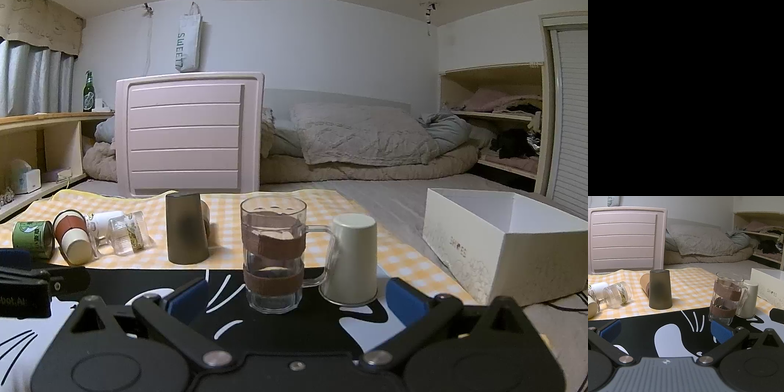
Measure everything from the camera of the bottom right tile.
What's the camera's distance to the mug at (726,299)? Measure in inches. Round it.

12

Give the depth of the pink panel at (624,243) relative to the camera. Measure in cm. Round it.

76

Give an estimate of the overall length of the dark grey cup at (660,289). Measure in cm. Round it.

12

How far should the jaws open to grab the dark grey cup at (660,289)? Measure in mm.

67

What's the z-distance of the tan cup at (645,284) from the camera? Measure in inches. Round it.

20

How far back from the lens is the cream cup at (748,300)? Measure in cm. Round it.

35

